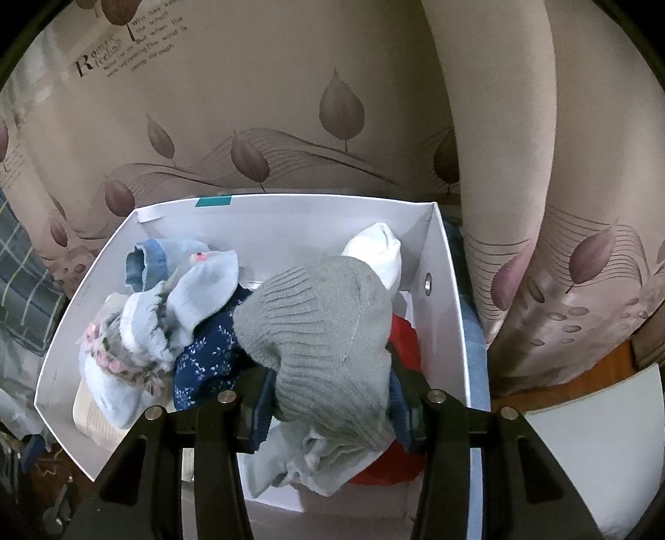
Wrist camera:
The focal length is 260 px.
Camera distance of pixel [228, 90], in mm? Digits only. 224
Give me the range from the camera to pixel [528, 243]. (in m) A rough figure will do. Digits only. 0.14
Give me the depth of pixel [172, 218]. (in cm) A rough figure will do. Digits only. 21
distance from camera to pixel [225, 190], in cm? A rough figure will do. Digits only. 39
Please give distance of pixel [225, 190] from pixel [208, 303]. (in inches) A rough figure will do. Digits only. 13
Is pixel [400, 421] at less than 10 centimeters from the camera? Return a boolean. True
